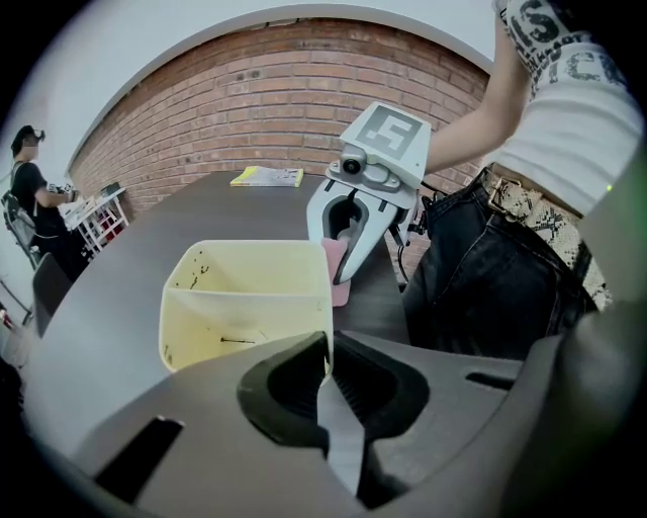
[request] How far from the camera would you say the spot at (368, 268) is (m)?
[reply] The depth at the spot at (368, 268) is 0.260 m.
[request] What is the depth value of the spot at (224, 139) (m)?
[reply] From the lens, the spot at (224, 139) is about 0.545 m away.
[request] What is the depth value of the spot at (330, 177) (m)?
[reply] Along the camera's viewing axis, the spot at (330, 177) is 0.159 m out.
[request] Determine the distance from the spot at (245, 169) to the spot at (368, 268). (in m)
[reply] The spot at (368, 268) lies at a distance from the spot at (245, 169) of about 0.766 m.
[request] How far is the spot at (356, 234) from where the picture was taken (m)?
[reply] The camera's distance to the spot at (356, 234) comes out to 0.147 m.
